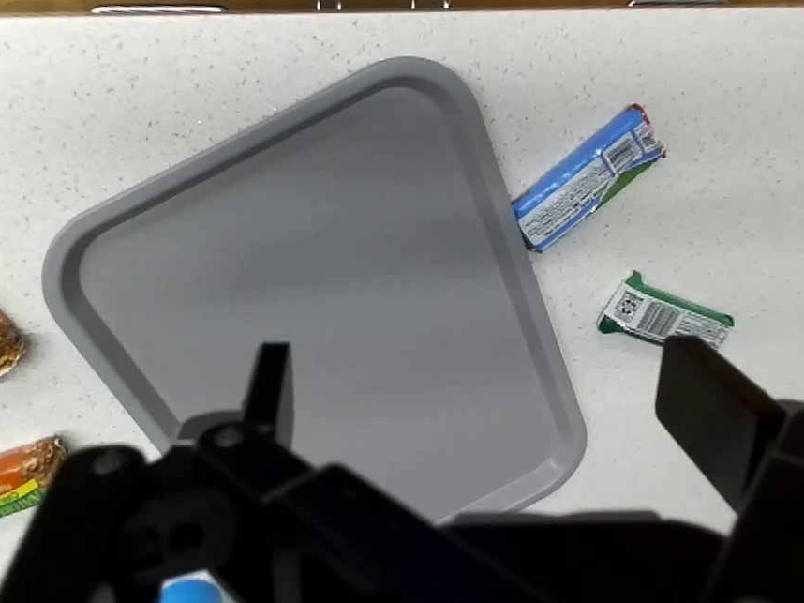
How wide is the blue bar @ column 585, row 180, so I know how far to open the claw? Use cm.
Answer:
Approx. 4.5 cm
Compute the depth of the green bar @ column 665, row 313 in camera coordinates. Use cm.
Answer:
Approx. 55.5 cm
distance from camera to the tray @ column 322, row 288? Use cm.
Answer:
Approx. 49.0 cm
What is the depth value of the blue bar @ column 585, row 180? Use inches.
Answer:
Approx. 19.0 in
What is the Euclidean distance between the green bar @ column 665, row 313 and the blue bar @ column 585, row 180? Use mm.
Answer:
Approx. 150 mm
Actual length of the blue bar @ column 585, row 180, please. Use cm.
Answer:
Approx. 11.6 cm
